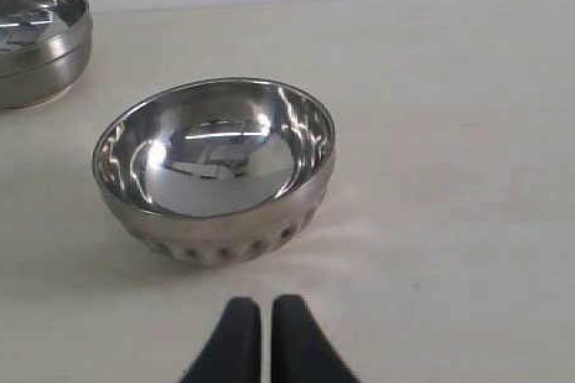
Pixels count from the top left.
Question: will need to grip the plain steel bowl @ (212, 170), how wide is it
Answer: 12.5 cm

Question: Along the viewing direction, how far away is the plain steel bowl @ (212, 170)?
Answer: 36.4 cm

